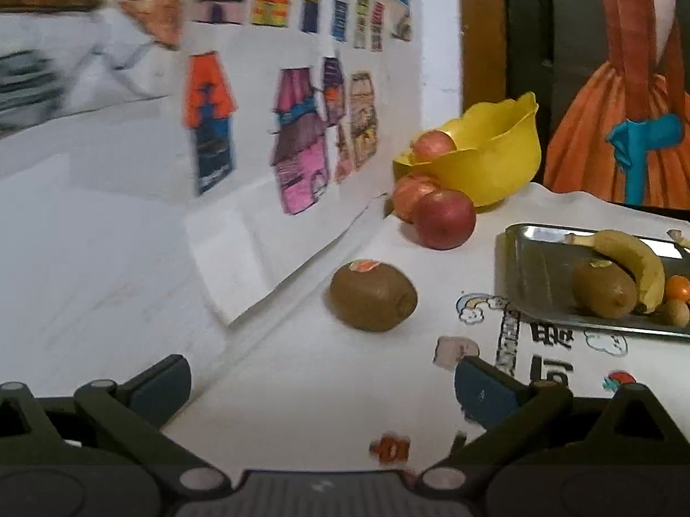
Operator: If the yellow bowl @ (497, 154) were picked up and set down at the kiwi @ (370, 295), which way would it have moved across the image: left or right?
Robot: left
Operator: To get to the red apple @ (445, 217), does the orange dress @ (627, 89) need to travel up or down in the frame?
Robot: down
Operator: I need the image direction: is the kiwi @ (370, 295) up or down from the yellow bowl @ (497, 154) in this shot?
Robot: down
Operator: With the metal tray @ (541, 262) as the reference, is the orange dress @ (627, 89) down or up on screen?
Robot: up
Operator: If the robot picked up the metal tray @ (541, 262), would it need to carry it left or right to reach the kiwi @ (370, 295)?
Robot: left
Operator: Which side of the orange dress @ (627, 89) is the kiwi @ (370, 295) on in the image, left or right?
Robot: left
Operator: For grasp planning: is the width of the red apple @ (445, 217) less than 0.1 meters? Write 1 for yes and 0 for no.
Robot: 1
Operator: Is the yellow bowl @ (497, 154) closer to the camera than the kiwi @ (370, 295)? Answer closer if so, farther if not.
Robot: farther
